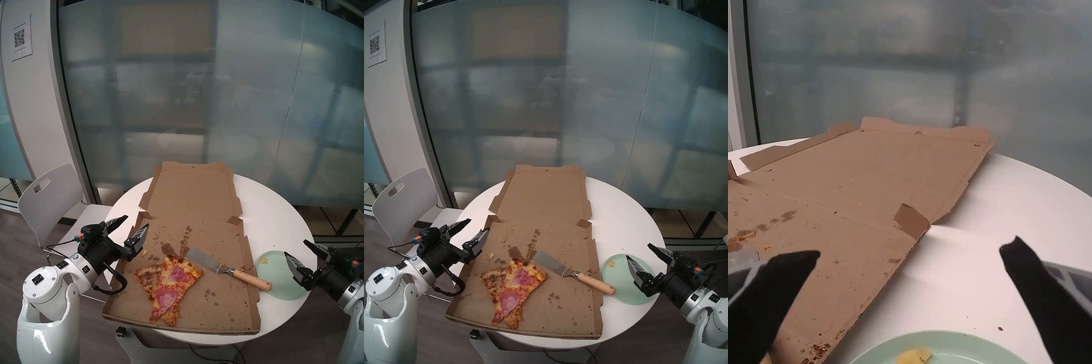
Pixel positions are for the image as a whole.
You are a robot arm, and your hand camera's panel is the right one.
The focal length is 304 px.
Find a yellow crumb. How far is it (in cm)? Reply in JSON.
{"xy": [914, 357], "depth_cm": 25.0}
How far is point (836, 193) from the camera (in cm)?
54.0
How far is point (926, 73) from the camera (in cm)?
92.1
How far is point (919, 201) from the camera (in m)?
0.522
